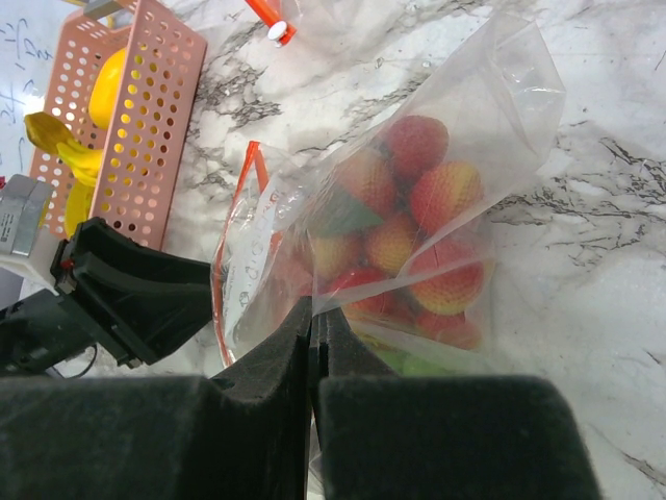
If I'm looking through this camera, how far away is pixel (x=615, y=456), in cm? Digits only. 19.7
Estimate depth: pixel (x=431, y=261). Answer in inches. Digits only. 7.5
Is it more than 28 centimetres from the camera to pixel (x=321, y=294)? No.
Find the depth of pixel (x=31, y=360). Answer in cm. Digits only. 29.5
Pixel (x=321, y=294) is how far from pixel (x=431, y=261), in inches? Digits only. 2.6
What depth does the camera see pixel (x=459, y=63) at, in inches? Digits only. 10.0
